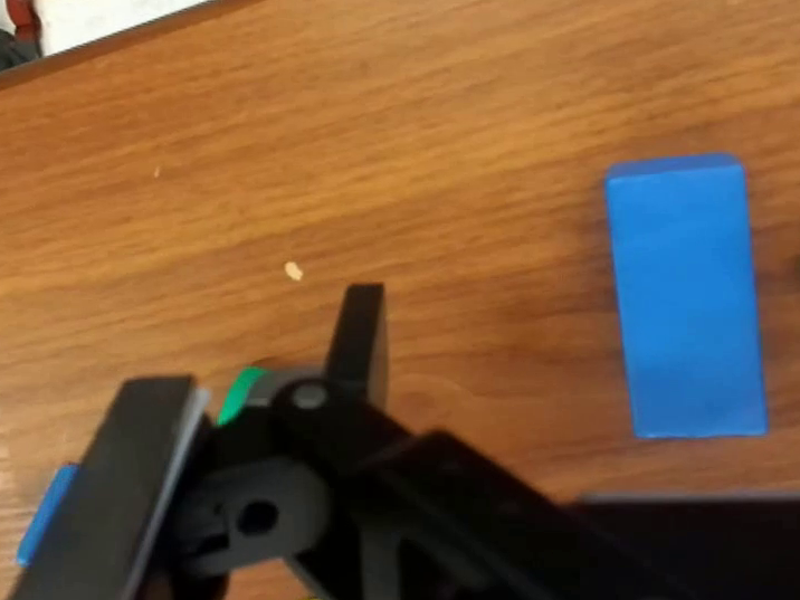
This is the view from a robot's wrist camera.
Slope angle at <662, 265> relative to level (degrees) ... 2
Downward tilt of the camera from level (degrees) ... 66
